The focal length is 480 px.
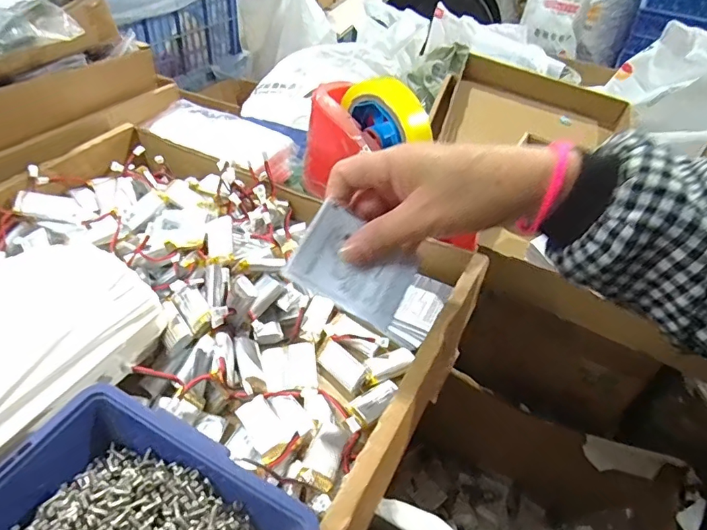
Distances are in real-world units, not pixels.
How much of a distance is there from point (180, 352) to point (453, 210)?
0.651 feet

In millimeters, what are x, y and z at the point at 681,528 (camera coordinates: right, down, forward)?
(431, 348, 628)

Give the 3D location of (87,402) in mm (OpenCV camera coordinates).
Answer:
(-134, 70, 241)

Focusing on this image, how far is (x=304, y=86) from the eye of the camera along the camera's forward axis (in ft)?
3.891

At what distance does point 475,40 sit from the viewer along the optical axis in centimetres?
143.8

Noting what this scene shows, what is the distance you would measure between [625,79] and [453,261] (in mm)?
1163

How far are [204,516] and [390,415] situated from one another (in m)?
0.103

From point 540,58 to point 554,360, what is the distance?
34.24 inches

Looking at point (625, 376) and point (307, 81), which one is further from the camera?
point (307, 81)

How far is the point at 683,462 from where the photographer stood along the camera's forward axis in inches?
27.69

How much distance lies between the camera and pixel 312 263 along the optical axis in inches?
11.18

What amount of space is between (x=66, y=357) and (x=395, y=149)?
0.217m

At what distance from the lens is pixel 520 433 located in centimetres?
80.6

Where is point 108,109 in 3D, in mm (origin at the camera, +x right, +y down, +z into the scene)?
(-255, -161, 495)

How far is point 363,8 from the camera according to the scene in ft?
5.223

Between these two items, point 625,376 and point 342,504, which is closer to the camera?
point 342,504

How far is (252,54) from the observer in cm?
173.1

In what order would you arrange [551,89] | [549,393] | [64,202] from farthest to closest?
[551,89]
[549,393]
[64,202]

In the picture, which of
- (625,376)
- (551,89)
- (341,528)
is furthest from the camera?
(551,89)

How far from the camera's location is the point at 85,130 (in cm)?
48.4

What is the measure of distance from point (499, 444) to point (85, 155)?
795 mm

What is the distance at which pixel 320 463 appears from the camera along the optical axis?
26.7cm

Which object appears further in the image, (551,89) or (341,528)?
(551,89)
